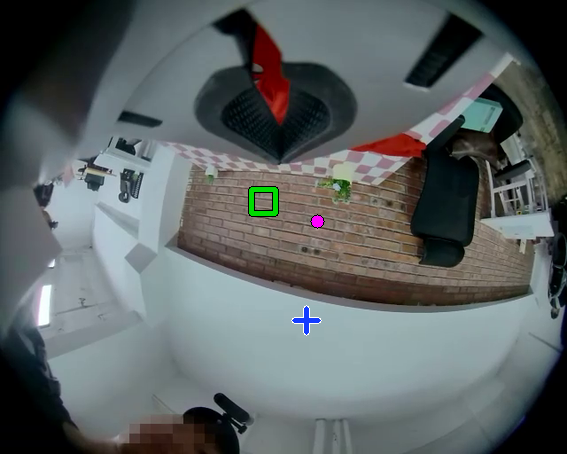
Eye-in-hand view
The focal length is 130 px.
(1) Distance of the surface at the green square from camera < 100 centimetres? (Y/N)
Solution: Y
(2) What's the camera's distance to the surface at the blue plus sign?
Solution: ~61 centimetres
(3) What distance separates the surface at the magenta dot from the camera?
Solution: ~76 centimetres
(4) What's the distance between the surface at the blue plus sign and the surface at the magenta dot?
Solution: ~55 centimetres
